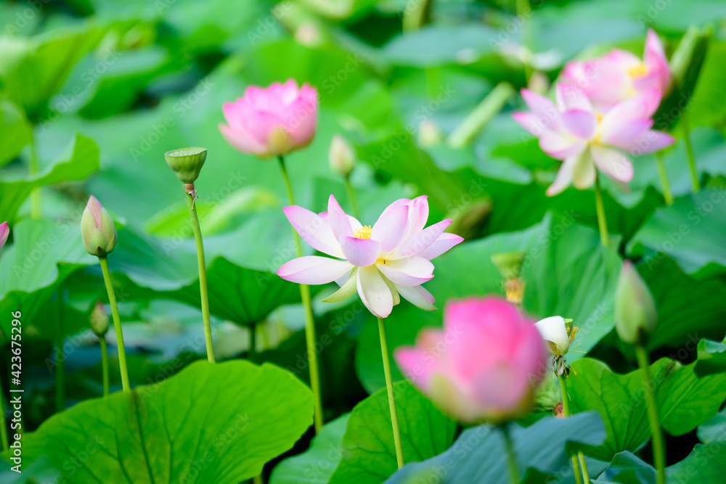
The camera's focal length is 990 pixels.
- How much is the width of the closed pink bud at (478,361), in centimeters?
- 12.3 centimeters
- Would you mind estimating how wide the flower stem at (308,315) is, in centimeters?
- 1.0 centimeters
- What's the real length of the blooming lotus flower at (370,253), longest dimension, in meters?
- 0.195 meters
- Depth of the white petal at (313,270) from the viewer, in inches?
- 42.1 inches
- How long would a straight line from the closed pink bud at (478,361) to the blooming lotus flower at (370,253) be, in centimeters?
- 26.2 centimeters
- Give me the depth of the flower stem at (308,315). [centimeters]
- 143.9 centimeters
